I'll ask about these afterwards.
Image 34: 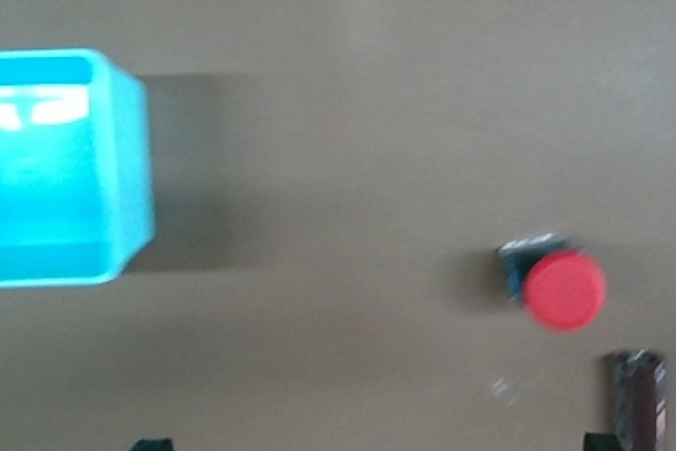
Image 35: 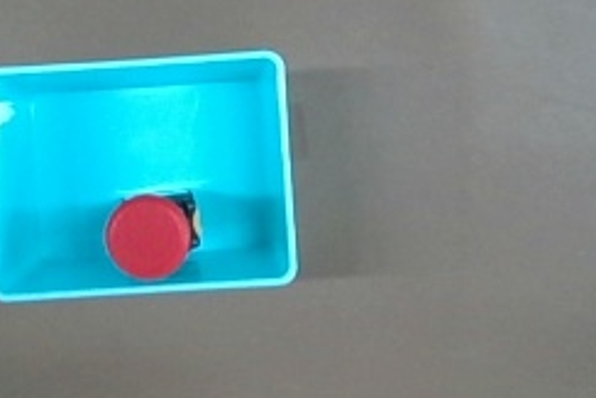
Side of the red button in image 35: left.
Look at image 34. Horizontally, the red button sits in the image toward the right.
